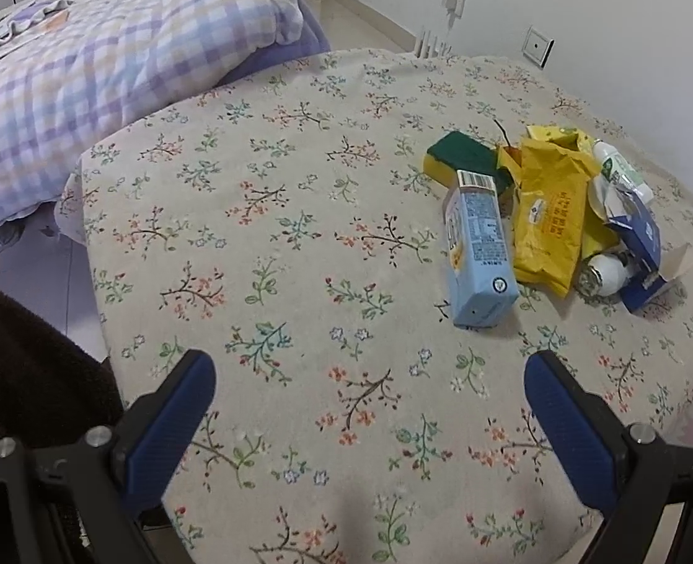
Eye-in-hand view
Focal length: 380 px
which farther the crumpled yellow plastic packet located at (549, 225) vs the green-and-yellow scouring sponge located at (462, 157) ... green-and-yellow scouring sponge
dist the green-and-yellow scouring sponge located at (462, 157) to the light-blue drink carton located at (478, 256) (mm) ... 141
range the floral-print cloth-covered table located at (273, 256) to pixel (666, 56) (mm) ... 807
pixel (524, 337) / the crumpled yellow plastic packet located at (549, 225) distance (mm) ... 93
